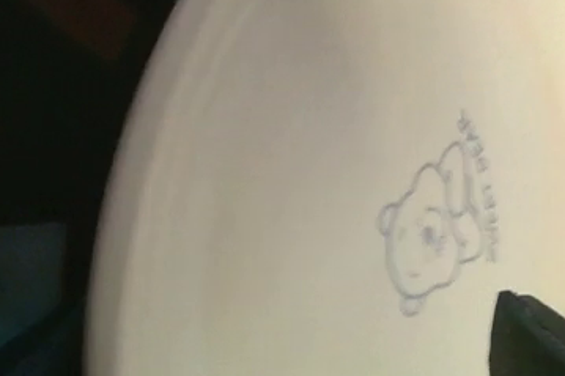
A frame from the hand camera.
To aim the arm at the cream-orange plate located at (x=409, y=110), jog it 2.5cm to the right and 1.2cm up.
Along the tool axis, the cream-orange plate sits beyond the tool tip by 5.6cm.
